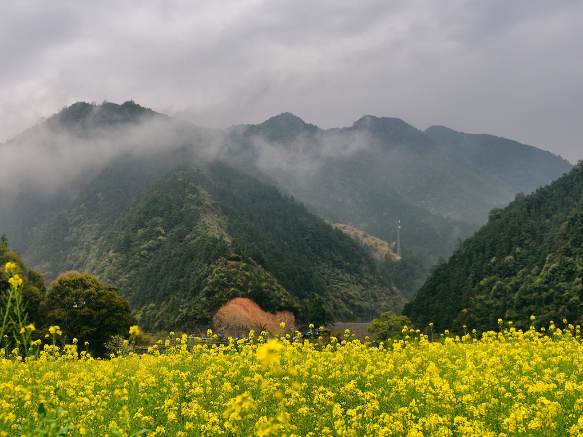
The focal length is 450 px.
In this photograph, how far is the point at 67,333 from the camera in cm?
3560

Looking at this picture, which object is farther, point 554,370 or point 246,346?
point 246,346

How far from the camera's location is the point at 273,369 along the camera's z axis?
3262 millimetres

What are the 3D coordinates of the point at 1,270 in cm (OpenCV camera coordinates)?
(-3074, 553, 4437)

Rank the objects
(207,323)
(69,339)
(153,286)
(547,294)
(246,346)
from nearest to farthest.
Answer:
1. (246,346)
2. (69,339)
3. (547,294)
4. (207,323)
5. (153,286)

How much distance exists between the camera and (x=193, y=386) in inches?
326

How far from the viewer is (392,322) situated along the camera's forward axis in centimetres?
4147

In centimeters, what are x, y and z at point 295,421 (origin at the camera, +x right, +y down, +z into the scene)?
(4, 306, 680)

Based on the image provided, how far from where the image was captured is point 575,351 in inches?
408

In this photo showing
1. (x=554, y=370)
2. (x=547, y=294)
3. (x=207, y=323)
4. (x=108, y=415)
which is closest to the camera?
(x=108, y=415)

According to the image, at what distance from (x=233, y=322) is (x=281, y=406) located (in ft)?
190

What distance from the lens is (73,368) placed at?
31.0ft

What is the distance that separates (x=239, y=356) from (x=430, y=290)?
195 feet

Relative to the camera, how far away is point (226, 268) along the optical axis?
68.9m

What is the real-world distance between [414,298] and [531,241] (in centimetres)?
1640

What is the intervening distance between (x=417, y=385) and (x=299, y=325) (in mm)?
61897

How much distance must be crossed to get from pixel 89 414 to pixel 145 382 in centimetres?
134

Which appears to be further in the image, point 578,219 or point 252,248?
point 252,248

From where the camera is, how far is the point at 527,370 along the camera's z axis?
29.3ft

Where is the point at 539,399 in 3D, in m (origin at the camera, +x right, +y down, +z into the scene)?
(3.15, 2.34, 6.21)

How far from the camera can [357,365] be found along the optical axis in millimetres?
9640

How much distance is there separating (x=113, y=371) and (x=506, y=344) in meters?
9.14

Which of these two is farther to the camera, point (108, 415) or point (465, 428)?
point (108, 415)
